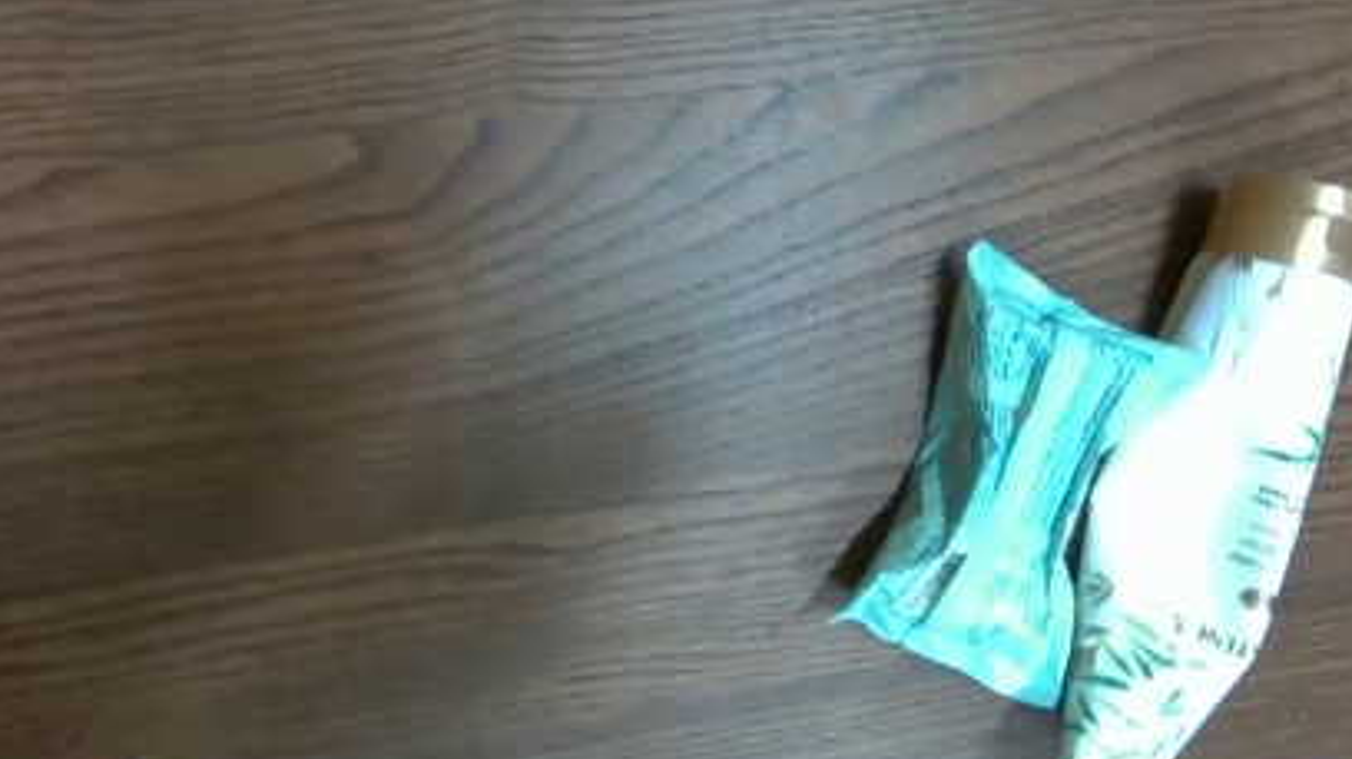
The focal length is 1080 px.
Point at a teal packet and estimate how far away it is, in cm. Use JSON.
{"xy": [1055, 379], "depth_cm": 32.3}
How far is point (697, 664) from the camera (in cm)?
36.0
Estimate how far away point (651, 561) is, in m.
0.352
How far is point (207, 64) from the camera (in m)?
0.310
